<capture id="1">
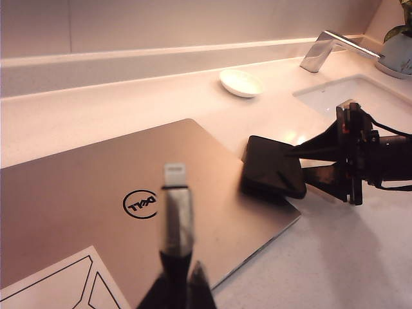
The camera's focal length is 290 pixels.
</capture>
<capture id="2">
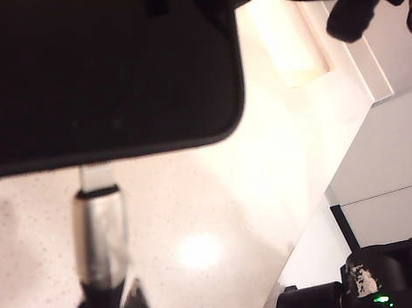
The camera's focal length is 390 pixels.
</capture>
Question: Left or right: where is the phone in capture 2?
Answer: left

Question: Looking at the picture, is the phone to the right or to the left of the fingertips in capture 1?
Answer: right

